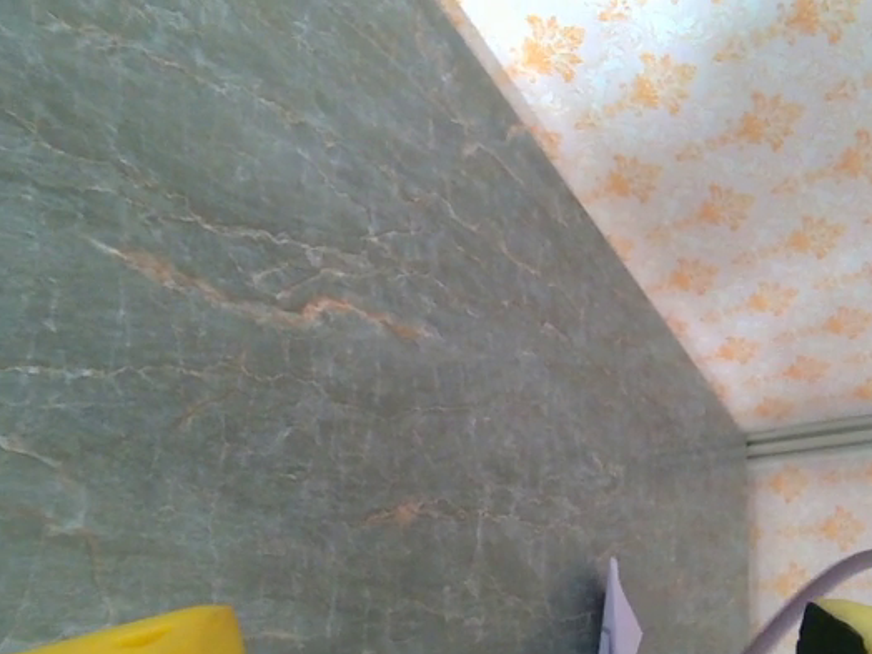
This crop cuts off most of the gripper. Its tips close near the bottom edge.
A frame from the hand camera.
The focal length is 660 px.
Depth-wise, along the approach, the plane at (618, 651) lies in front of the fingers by 0.26 m.
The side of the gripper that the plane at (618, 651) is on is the right.
